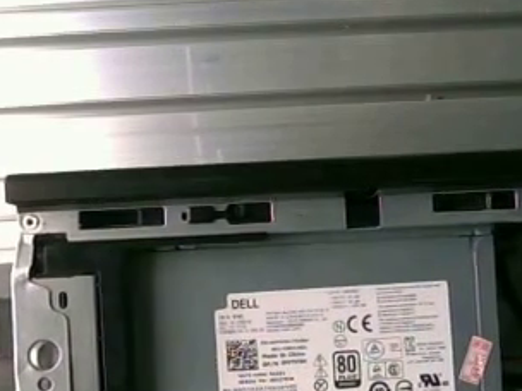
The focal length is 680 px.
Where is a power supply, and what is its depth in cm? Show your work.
Location: (309, 367)
Opposite edges: (106, 367), (468, 348)
Apparent span = sqrt((468 - 106)^2 + (367 - 348)^2) = 362 px
True span ≈ 11.7 cm
Depth = focal length * true span / apparent span = 680 * 11.7 / 362 = 22.0 cm
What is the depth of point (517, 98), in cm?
38.3
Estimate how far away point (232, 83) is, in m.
0.382
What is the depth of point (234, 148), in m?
0.381
